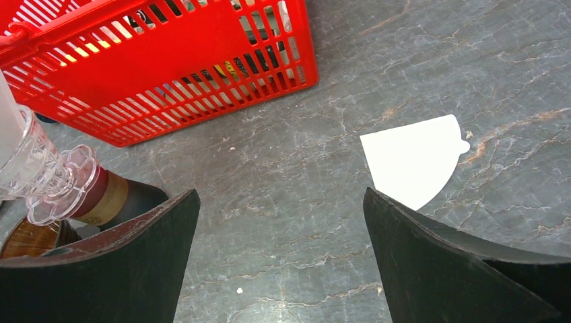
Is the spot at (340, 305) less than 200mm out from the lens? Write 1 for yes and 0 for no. 0
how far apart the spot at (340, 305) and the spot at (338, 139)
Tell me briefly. Straight-line distance, the spot at (340, 305) to the spot at (338, 139): 202mm.
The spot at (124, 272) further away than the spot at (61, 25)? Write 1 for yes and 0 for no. 0
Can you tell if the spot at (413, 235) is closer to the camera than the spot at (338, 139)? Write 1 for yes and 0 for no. 1
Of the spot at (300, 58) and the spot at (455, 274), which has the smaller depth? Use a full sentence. Out of the spot at (300, 58) and the spot at (455, 274), closest to the camera is the spot at (455, 274).
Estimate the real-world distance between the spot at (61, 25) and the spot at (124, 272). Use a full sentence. The actual distance between the spot at (61, 25) and the spot at (124, 272) is close to 316mm.
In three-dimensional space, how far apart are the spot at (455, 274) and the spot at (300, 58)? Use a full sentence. Measured point to point, the spot at (455, 274) and the spot at (300, 58) are 356mm apart.
